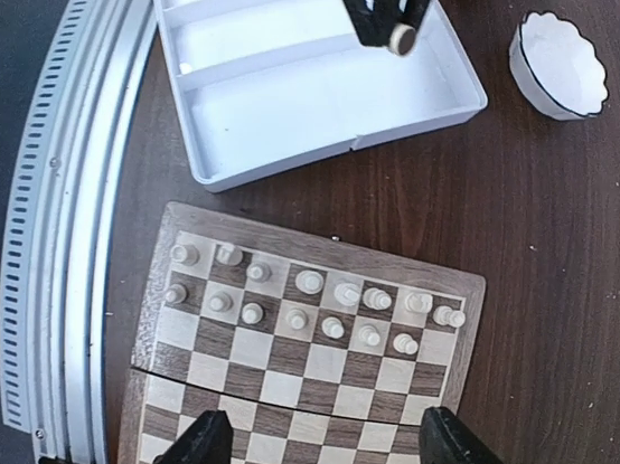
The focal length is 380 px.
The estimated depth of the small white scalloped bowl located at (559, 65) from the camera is 14.5 inches.
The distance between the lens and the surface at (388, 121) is 13.5 inches.
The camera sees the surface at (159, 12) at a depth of 11.6 inches.
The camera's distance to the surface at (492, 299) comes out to 13.4 inches.
